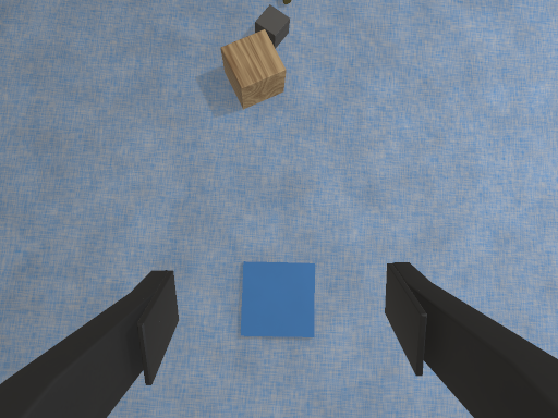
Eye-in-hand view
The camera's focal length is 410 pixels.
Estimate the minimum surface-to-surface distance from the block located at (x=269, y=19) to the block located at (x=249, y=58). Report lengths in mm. 15
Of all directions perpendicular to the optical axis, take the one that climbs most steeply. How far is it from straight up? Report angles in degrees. 79
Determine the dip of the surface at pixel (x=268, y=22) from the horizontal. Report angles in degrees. 1
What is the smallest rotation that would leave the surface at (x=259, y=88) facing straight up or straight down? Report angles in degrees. 90
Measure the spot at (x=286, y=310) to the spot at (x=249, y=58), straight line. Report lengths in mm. 298
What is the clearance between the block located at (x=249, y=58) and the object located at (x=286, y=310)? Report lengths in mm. 195
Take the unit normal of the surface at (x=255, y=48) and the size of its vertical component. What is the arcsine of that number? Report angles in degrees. 90
